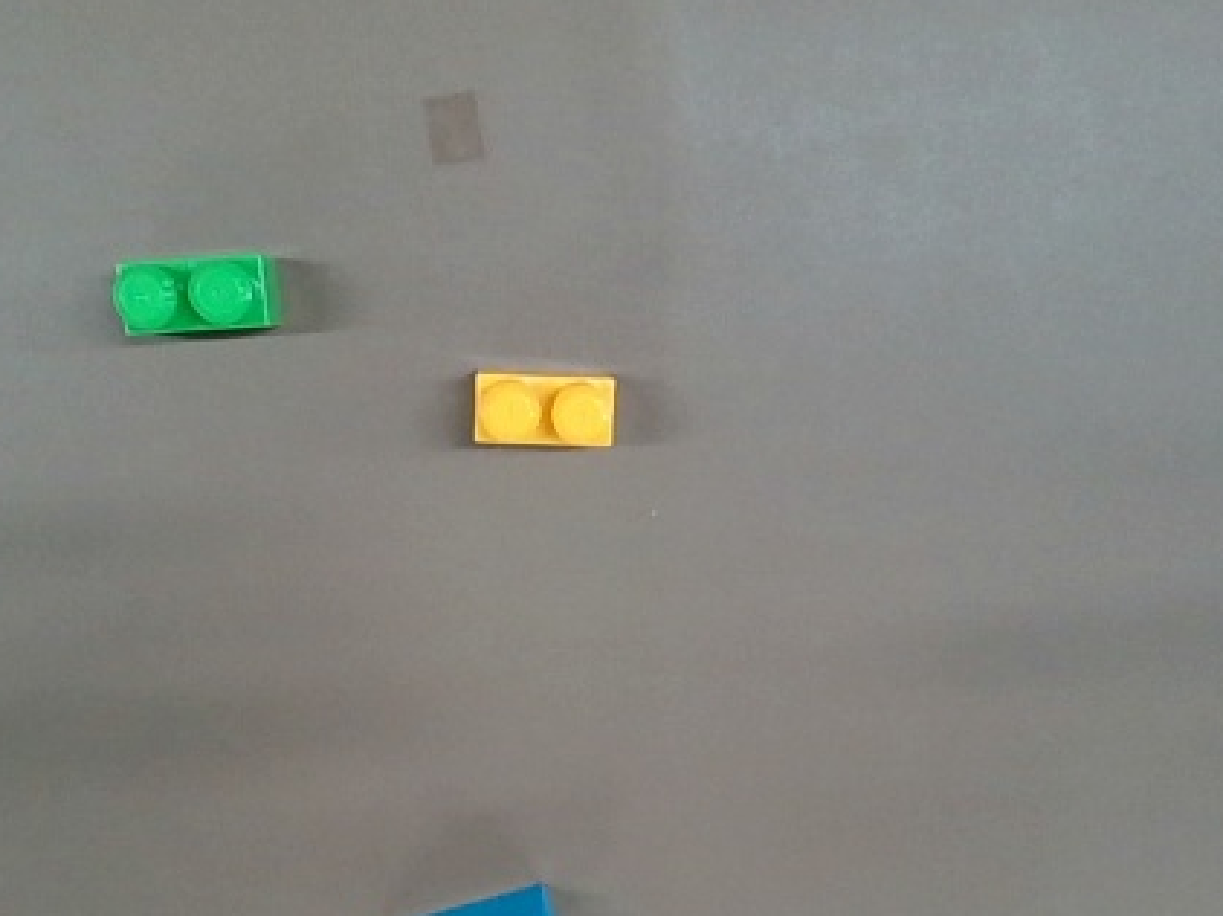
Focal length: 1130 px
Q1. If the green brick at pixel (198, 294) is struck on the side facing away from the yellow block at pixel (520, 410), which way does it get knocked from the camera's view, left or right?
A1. Right

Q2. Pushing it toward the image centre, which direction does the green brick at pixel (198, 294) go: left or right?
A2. Right

